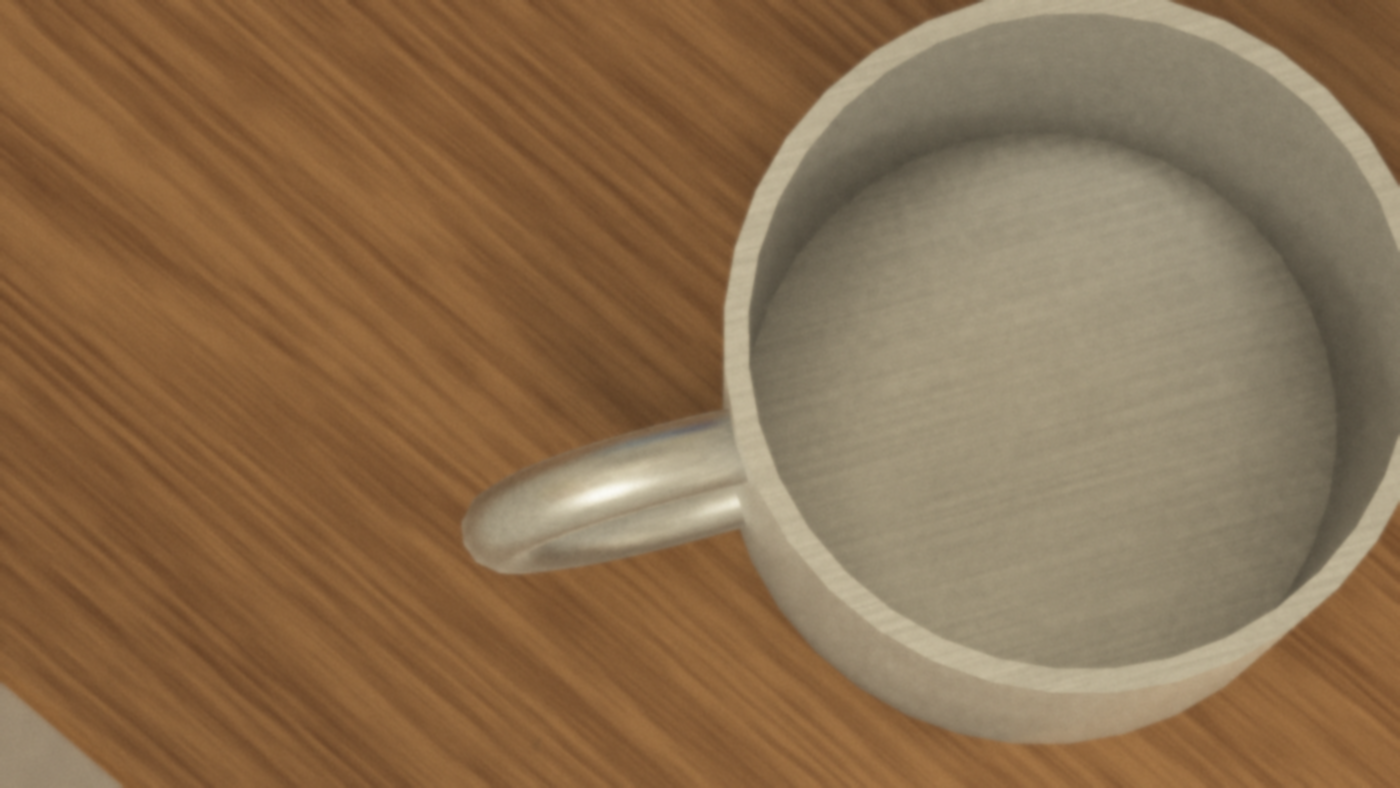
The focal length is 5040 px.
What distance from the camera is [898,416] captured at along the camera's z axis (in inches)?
27.61

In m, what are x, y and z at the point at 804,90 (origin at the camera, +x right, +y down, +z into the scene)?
(0.015, -0.043, 0.712)

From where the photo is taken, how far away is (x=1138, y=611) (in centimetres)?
69.7

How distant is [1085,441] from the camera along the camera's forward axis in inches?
27.59

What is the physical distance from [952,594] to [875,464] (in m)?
0.02

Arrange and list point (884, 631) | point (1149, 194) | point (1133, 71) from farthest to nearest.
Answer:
point (1149, 194), point (1133, 71), point (884, 631)

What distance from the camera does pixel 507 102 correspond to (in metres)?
0.71

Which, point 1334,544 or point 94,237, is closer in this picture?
point 1334,544

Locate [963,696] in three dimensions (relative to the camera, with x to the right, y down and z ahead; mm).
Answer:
(34, 39, 648)

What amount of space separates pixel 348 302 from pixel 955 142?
88 mm

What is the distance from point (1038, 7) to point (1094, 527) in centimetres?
9.6

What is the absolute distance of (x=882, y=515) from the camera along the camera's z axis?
0.70 m

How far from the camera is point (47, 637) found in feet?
2.30

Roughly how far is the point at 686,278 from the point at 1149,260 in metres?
0.07

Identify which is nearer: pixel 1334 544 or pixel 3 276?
pixel 1334 544

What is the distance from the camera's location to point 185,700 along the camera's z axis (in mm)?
700

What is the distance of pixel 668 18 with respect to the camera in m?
0.71
